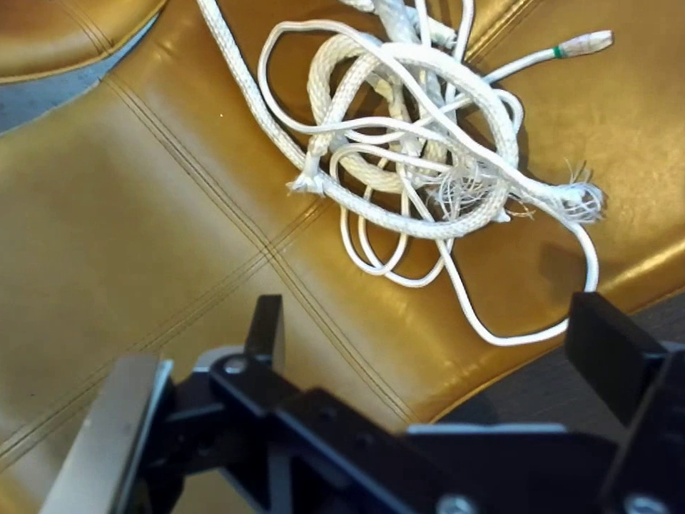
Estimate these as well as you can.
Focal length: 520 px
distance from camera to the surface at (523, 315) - 417 mm.
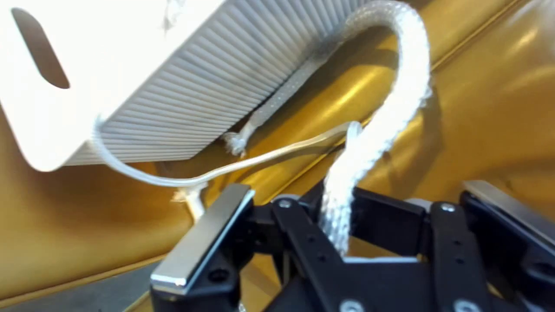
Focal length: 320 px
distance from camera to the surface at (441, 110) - 281 mm.
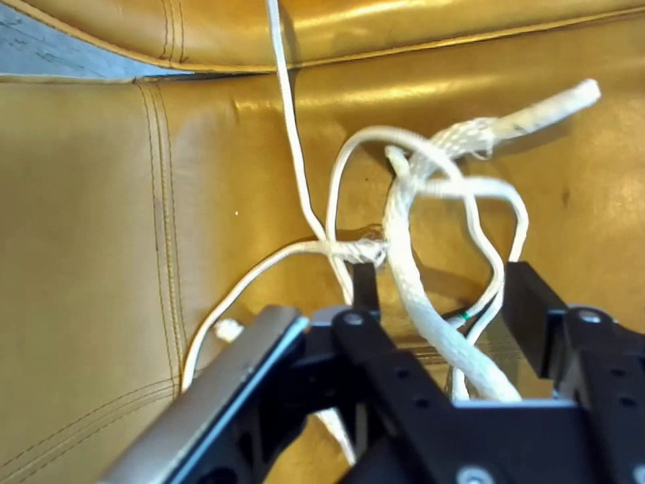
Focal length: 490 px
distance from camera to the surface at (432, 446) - 75 mm.
